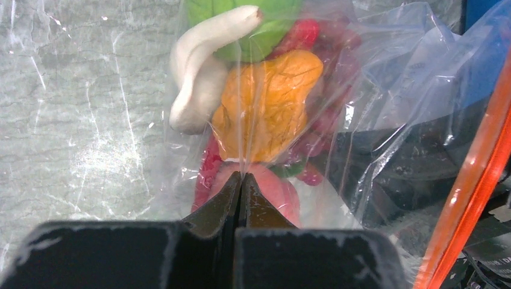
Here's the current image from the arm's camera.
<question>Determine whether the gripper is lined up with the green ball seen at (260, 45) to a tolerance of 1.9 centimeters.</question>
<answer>nope</answer>
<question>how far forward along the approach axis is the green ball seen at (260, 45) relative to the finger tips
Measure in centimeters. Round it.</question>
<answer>roughly 7 centimeters</answer>
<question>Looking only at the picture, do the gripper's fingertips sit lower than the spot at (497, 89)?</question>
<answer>yep</answer>
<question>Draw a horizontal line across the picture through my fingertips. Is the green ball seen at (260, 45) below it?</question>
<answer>nope</answer>
